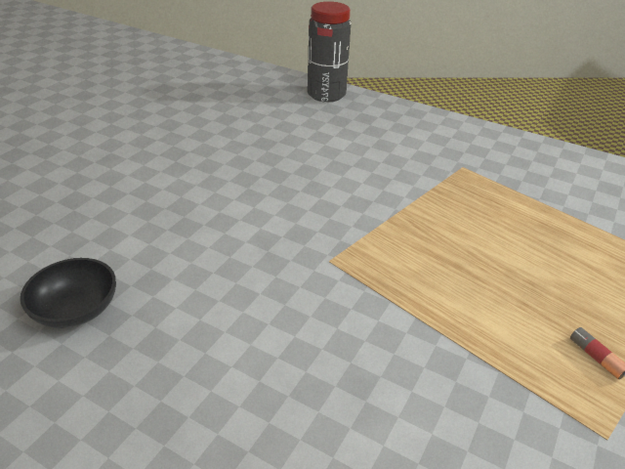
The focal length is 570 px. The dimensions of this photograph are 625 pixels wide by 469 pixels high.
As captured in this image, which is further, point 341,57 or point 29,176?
point 341,57

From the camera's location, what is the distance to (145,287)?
541 mm

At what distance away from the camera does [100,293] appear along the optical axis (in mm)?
526

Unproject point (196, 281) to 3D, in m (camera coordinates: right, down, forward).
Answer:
(-0.112, 0.046, 0.549)

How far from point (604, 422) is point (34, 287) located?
19.39 inches

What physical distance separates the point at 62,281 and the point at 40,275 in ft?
0.067

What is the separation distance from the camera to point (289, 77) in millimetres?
922

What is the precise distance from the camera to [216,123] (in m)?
0.796

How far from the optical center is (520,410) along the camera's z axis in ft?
1.468

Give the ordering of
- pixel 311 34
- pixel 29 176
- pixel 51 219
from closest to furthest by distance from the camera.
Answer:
pixel 51 219
pixel 29 176
pixel 311 34

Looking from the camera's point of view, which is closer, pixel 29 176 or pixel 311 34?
pixel 29 176

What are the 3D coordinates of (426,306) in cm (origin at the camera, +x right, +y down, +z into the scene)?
(10.7, 6.7, 53.1)

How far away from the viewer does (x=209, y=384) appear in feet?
1.504

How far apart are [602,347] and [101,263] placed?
1.475 ft

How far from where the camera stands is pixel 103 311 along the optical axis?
0.497m

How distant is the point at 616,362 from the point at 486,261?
0.157m

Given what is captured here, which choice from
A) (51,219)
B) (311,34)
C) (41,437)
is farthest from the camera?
(311,34)

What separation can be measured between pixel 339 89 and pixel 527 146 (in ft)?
0.917

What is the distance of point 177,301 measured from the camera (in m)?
0.529

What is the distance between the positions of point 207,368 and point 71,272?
17.1 cm

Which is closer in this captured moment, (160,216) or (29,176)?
(160,216)

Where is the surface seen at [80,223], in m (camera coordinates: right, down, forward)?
(-0.251, -0.012, 0.614)

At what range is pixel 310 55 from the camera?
0.822m
